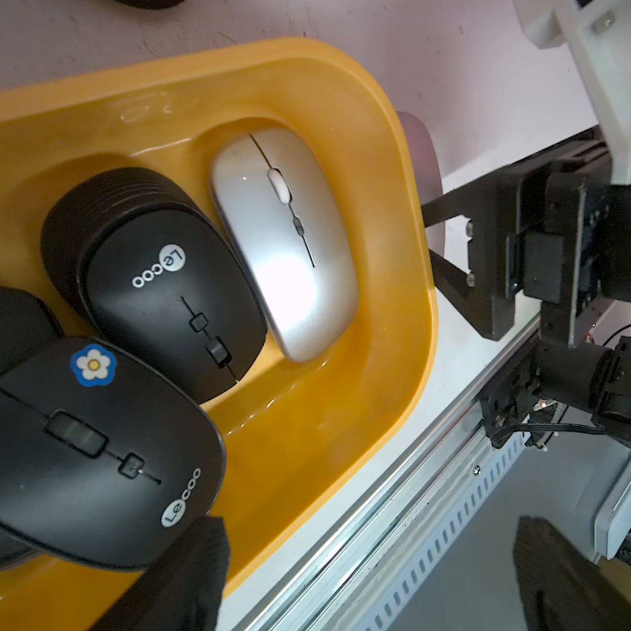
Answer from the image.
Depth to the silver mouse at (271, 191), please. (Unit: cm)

around 18.1 centimetres

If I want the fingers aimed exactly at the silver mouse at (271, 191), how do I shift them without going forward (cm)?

left: 4.3 centimetres and up: 5.2 centimetres

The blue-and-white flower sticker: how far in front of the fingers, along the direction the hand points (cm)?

around 4.8 centimetres

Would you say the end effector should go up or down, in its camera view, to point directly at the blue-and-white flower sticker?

up

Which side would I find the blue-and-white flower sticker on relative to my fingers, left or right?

left

